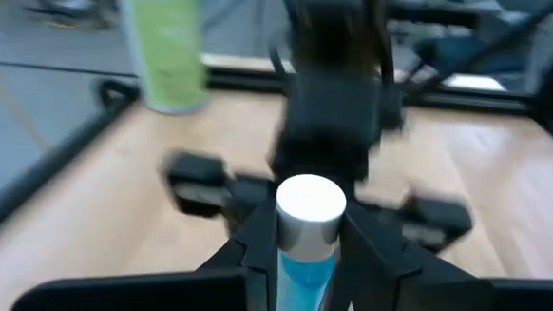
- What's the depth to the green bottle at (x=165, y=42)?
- 45.5cm
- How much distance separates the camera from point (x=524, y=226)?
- 34.5cm
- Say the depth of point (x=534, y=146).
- 47.1cm
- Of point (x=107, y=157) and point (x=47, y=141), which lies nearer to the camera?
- point (x=107, y=157)
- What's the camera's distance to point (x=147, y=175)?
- 40.9cm
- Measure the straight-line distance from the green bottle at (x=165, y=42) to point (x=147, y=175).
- 19.8cm
